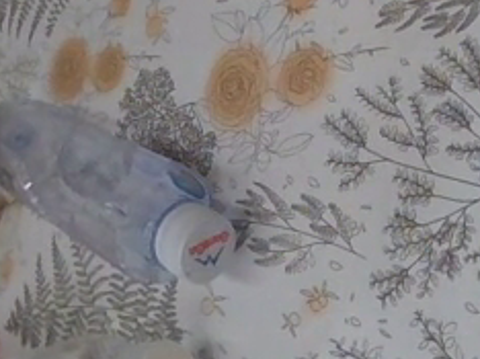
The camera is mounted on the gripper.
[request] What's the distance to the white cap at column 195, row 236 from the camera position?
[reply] 33.6cm.
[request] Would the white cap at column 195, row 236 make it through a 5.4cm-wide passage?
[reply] Yes.
